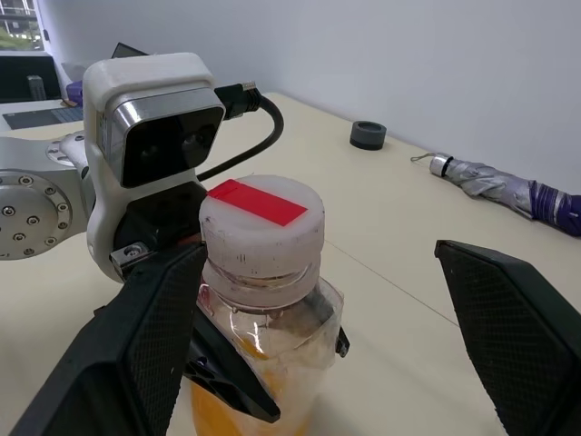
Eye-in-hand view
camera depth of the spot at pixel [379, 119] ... 747 millimeters
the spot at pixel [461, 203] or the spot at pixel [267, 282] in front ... the spot at pixel [267, 282]
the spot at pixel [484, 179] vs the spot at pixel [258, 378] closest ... the spot at pixel [258, 378]
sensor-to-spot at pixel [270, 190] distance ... 135 millimeters
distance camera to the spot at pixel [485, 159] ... 621 millimeters
